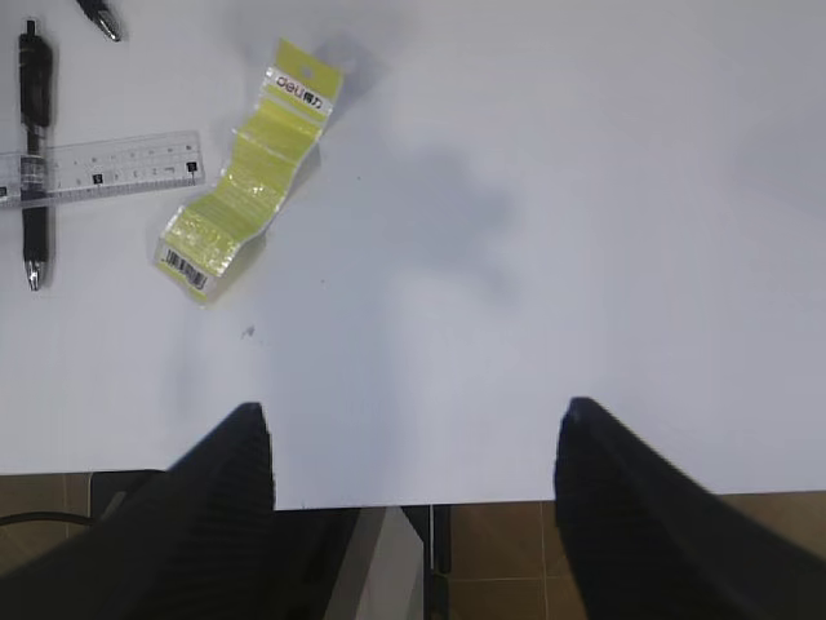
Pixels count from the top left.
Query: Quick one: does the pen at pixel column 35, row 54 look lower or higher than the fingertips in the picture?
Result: higher
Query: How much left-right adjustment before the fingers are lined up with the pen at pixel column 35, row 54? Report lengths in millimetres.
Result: 197 millimetres left
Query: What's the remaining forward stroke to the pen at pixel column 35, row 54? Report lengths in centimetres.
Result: around 27.2 centimetres
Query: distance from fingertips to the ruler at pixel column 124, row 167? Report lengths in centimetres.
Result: around 29.3 centimetres
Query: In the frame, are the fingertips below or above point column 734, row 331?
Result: below
